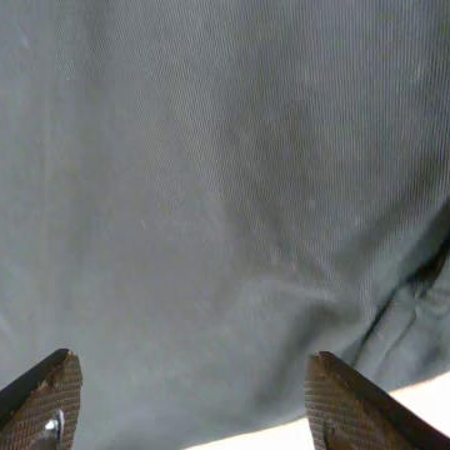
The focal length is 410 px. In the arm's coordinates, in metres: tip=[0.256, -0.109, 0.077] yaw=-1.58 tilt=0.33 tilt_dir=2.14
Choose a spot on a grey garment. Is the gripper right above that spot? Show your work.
Grey garment: at (196, 189)
Going straight down, the gripper lands at: (251, 193)
Error right in the image ≈ -0.023 m
Error up in the image ≈ -0.002 m
Image right, in the arm's axes = (cos(yaw), sin(yaw)) = (cos(-1.58), sin(-1.58)) = (-0.009, -1.000)
Image up, in the arm's axes = (-sin(yaw), cos(yaw)) = (1.000, -0.009)
Move = error right · image right + error up · image up = -0.023 · (-0.009, -1.000) + (-0.002) · (1.000, -0.009) = (-0.002, 0.023) m
Goal = tip + move = (0.256, -0.109) + (-0.002, 0.023) = (0.254, -0.086) m
Distance to move = √((-0.002)² + 0.023²) = 0.023 m
Lined up (within 0.02 m)? 0.023 ≥ 0.02, so no
